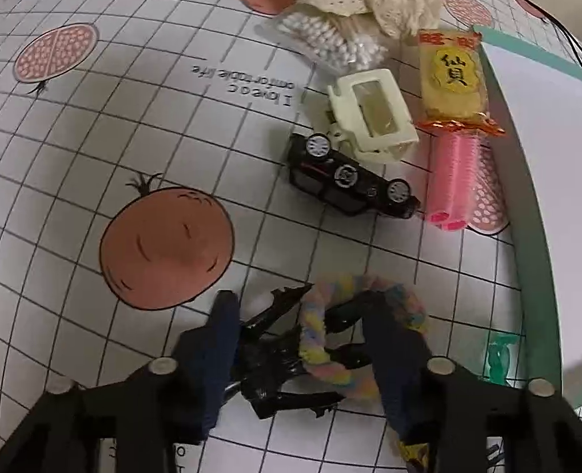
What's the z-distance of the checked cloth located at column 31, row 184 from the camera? About 16.7 centimetres.
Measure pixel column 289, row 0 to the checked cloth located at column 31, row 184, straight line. That's roughly 23.5 centimetres.
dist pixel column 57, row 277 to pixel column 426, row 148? 23.7 centimetres
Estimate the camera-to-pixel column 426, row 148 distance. I'd say 21.3 centimetres.
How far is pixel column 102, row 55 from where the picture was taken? I'd say 19.8 centimetres.
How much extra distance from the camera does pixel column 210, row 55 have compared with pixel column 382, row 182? Pixel column 210, row 55 is 4.5 centimetres farther back.
